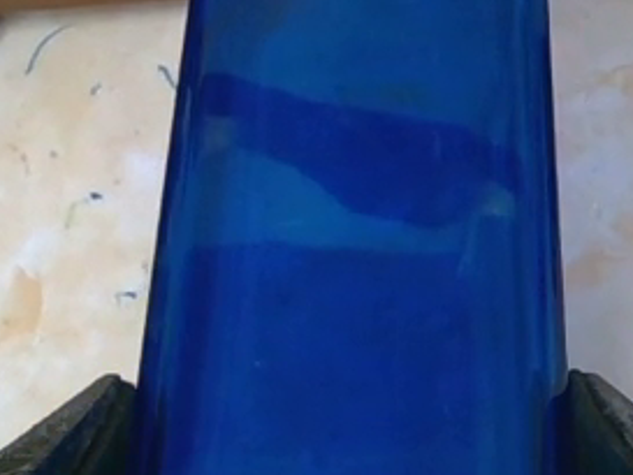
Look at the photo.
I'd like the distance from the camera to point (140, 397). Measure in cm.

Its depth is about 13.4 centimeters.

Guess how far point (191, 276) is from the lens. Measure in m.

It's 0.140 meters away.

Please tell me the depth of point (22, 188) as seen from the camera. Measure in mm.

Its depth is about 310 millimeters.

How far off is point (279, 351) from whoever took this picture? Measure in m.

It's 0.133 meters away.

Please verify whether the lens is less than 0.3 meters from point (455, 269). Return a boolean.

true

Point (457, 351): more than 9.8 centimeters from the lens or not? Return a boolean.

true

